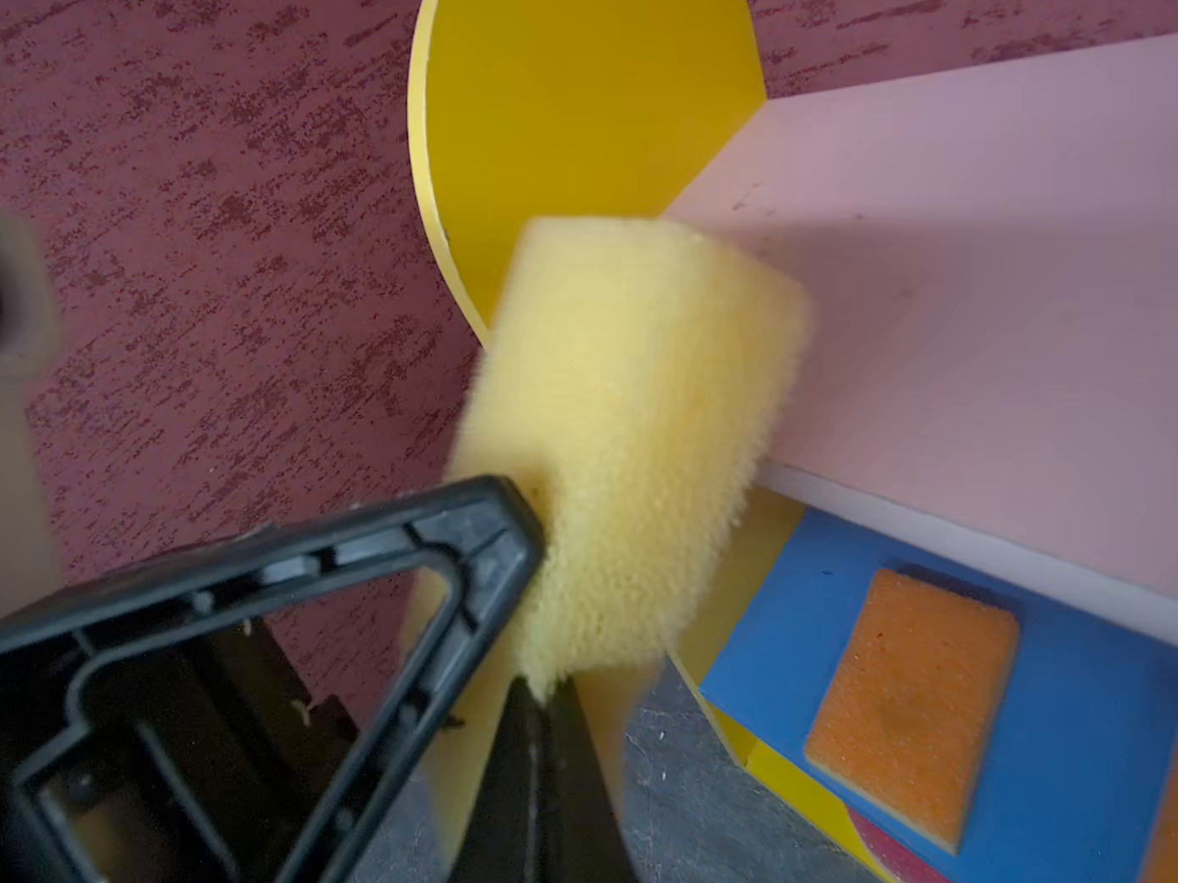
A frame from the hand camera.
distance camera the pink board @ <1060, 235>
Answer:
The pink board @ <1060, 235> sits about 0.151 m away.
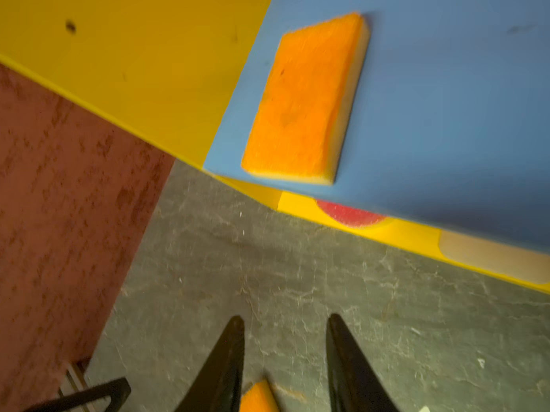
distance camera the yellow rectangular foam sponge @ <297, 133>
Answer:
The yellow rectangular foam sponge @ <297, 133> sits about 0.178 m away.
